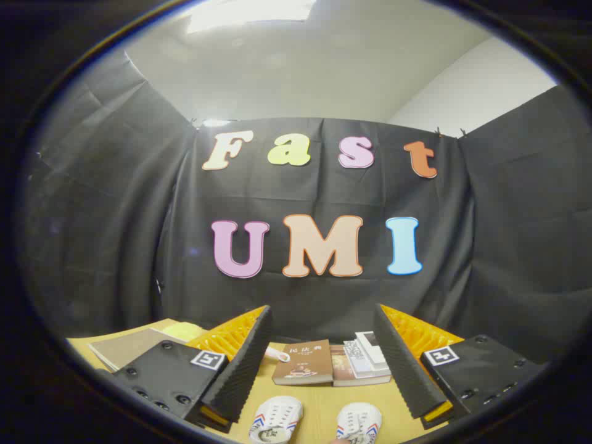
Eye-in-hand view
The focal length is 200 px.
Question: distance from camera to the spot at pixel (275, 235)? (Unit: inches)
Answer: Somewhere near 38.7 in.

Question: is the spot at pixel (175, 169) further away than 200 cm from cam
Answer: nope

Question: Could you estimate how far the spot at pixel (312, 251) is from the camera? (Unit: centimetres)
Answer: It's 93.8 cm away.

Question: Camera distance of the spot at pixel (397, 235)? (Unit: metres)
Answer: I'd say 0.892 m.

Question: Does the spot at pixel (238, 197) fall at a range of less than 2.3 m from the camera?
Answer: yep

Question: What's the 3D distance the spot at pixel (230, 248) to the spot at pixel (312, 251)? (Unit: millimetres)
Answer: I'd say 419 mm.

